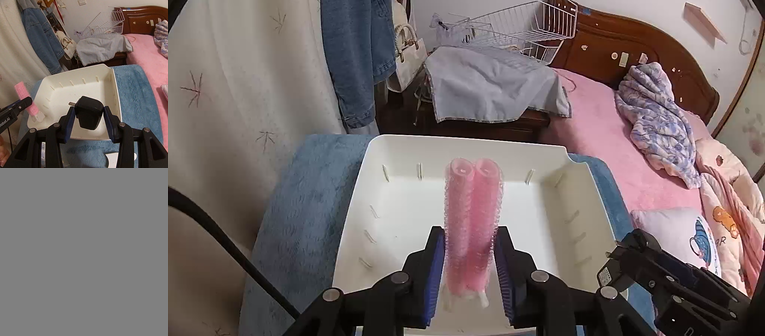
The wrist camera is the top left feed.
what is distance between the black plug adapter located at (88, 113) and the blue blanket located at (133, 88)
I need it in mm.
~254 mm
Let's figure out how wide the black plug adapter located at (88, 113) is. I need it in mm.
~39 mm
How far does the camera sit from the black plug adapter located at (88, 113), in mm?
~109 mm
